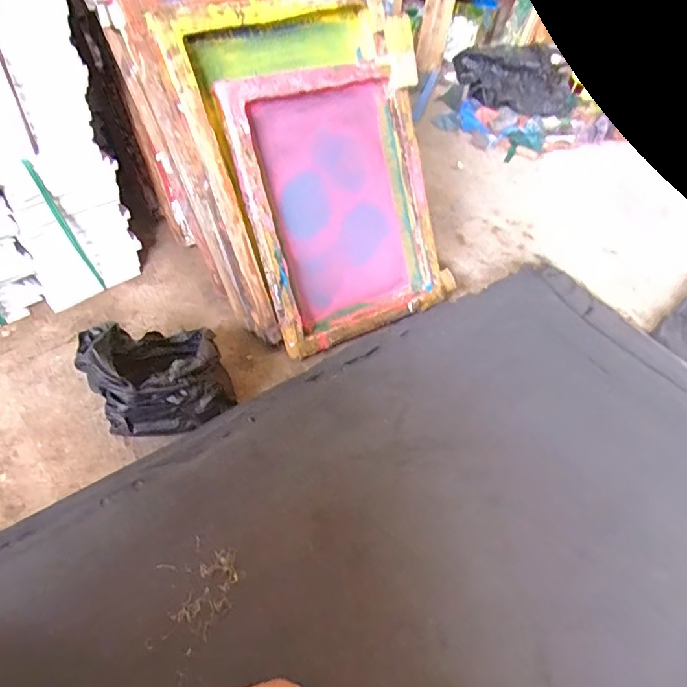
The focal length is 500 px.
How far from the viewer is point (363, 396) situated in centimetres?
65.2

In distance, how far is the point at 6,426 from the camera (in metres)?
0.674

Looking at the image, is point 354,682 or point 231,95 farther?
point 231,95

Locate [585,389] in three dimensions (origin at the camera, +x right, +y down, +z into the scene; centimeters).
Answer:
(33.5, 6.3, 69.3)

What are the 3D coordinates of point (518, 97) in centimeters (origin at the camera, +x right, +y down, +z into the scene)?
(41.0, -57.6, 117.0)

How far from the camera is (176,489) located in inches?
22.30

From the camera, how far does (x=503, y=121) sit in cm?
116.8

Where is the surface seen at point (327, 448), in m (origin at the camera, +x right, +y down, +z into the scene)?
(-0.019, 0.127, 0.606)

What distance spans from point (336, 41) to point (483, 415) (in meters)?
0.565

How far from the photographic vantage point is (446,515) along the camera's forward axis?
58.2cm

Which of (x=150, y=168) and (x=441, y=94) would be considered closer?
(x=150, y=168)

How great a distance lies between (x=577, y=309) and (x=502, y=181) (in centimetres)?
44.5

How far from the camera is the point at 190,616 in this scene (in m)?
0.496

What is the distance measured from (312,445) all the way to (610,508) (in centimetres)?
36.9

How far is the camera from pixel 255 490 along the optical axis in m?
0.572

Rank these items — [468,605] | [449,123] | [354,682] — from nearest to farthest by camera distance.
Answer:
[354,682], [468,605], [449,123]

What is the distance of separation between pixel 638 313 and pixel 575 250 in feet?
0.563

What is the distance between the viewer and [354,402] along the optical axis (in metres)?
0.646

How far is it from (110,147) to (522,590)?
81.1 centimetres

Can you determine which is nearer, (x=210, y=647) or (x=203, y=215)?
(x=210, y=647)

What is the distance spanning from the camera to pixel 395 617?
51.5cm

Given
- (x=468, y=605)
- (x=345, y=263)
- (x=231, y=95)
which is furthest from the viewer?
(x=345, y=263)

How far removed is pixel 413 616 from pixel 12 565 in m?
0.409
